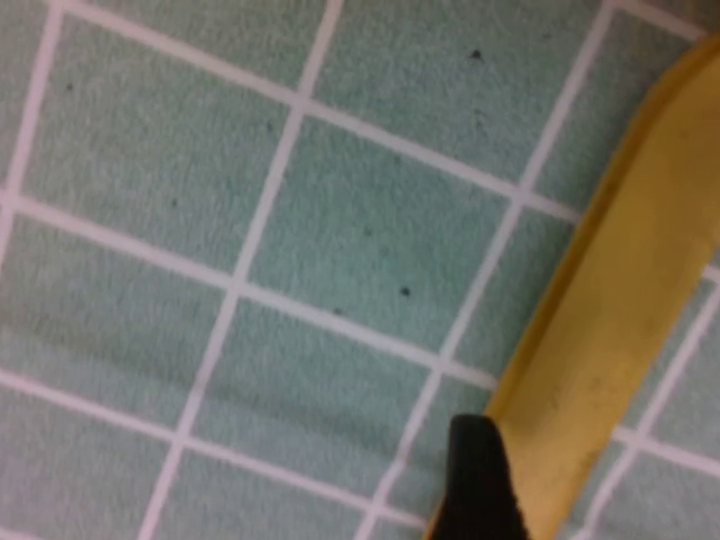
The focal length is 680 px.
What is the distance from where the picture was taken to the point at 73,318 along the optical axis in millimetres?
147

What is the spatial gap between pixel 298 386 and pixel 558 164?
0.238 ft

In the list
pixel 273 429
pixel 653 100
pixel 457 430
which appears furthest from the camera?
pixel 273 429

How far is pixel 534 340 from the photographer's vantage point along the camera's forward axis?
14.3 centimetres

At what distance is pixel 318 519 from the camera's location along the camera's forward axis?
16.2 centimetres

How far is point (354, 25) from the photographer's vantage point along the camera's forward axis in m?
0.130

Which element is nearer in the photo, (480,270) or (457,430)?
(457,430)

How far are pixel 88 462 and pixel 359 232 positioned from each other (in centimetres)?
8.2

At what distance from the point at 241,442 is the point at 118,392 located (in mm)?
29

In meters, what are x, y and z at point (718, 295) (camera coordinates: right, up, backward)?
(0.077, -0.002, -0.146)

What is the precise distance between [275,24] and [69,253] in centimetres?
6.3

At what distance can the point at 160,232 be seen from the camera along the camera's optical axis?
0.142 metres

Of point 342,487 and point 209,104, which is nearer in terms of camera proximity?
point 209,104

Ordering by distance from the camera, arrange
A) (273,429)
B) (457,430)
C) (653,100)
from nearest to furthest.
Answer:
(457,430)
(653,100)
(273,429)

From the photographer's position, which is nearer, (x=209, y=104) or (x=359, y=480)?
(x=209, y=104)

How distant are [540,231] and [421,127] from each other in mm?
33

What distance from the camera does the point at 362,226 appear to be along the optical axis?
5.56 inches

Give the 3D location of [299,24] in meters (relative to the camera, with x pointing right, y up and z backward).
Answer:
(-0.011, 0.050, -0.130)

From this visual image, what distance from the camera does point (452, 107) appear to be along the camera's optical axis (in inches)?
5.30

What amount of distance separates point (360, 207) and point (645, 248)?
0.056 metres

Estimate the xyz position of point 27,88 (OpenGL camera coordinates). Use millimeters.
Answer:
(-64, 38, -133)

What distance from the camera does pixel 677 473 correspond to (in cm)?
15.9

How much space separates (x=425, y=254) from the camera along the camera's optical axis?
143 millimetres
